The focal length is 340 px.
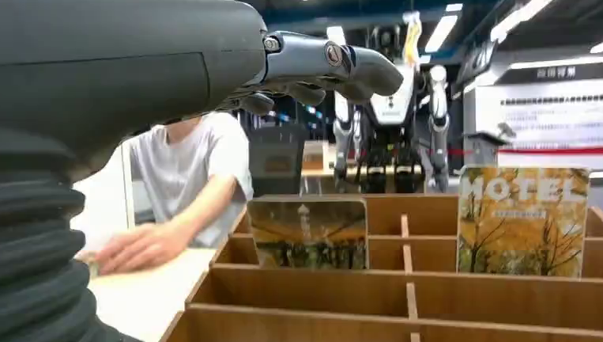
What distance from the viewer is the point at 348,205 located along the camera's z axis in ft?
0.434

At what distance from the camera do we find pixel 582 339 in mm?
99

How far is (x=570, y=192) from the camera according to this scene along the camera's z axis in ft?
0.426

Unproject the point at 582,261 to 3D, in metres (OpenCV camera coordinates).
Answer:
(0.117, 0.038, 0.134)

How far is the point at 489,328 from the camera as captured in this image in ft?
0.351

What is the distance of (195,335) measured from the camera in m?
0.143

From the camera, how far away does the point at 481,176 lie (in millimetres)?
141

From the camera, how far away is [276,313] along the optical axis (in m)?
0.131

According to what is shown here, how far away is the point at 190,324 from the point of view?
14.3cm

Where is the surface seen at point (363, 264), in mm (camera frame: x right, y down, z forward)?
(26, 40, 143)

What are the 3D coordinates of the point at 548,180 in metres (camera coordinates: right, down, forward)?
(0.100, 0.004, 0.132)

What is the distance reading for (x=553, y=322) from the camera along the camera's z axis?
12.0cm
